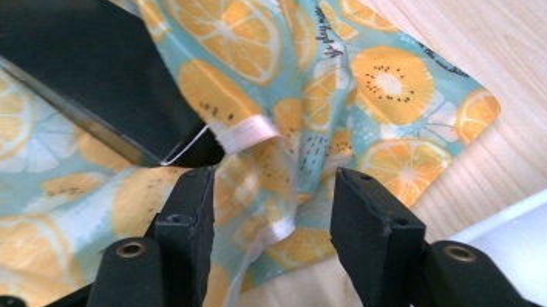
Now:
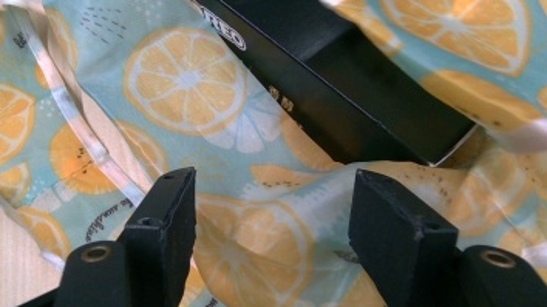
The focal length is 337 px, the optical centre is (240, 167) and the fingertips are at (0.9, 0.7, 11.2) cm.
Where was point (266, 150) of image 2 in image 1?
[61, 166]
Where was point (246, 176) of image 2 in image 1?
[34, 192]
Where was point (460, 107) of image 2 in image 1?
[204, 102]
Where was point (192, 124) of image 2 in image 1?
out of view
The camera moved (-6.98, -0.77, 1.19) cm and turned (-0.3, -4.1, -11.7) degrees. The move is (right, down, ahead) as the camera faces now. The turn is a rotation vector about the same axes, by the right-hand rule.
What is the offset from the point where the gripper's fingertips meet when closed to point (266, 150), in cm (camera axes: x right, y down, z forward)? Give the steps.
Same point in image 1: (61, 166)
Lens distortion: small
With the camera's turn undone = (61, 166) rotated by (0.3, 4.1, 11.7) degrees = (95, 132)
Disparity in x = 95 − 266 = -171 px
Pixels from centre = 95 − 240 = -145 px
Depth = (focal length × move right − pixels from centre × move ahead) ÷ disparity = (337 × (-6.98) − (-145) × 1.19) ÷ (-171) = (-2352.26 − (-172.55)) ÷ (-171) = -2179.71 ÷ (-171) = 12.7 cm
Right of the camera = (x − centre x) × depth ÷ focal length = (266 − 240) × 12.7 ÷ 337 = 1.0 cm
Down from the camera = (y − centre y) × depth ÷ focal length = (150 − 167) × 12.7 ÷ 337 = -0.6 cm
From the fingertips = (right, down, depth) − fingertips = (1.0, -0.6, 12.7) − (0.9, 0.7, 11.2) = (0.1, -1.3, 1.5) cm
Is that point where the fingertips would close? no
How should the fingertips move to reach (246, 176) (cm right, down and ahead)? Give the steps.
Same point in image 1: (34, 192)
Lens distortion: small
With the camera's turn undone = (34, 192) rotated by (0.3, 4.1, 11.7) degrees = (65, 151)
Disparity in x = 65 − 246 = -181 px
Pixels from centre = 65 − 240 = -175 px
Depth = (focal length × move right − pixels from centre × move ahead) ÷ disparity = (337 × (-6.98) − (-175) × 1.19) ÷ (-181) = (-2352.26 − (-208.25)) ÷ (-181) = -2144.01 ÷ (-181) = 11.8 cm
Right of the camera = (x − centre x) × depth ÷ focal length = (246 − 240) × 11.8 ÷ 337 = 0.2 cm
Down from the camera = (y − centre y) × depth ÷ focal length = (176 − 167) × 11.8 ÷ 337 = 0.3 cm
From the fingertips = (right, down, depth) − fingertips = (0.2, 0.3, 11.8) − (0.9, 0.7, 11.2) = (-0.7, -0.4, 0.6) cm
Is that point where the fingertips would close? maybe
